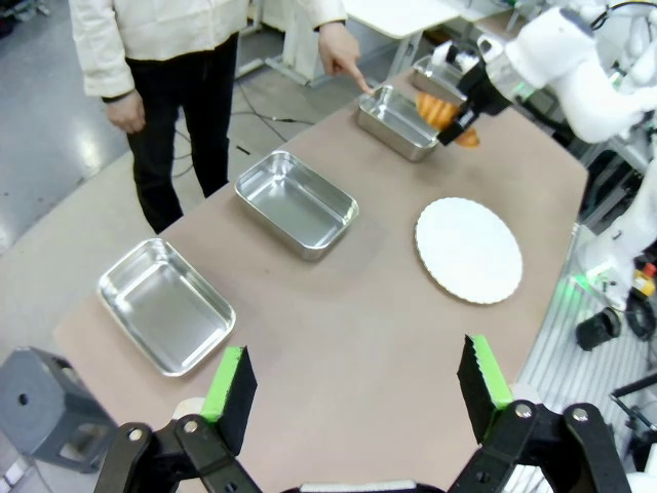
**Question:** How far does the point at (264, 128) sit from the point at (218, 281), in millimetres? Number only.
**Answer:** 1608

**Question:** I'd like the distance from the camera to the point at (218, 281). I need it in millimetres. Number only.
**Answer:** 542

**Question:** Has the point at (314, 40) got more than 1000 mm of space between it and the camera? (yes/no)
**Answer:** yes

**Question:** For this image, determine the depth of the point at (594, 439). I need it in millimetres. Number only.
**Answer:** 73

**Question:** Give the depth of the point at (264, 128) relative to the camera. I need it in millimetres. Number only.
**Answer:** 1966

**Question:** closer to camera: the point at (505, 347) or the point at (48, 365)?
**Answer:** point at (505, 347)

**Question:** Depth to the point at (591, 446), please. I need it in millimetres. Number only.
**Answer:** 71

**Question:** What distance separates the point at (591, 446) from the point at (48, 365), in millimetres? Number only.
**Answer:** 1143

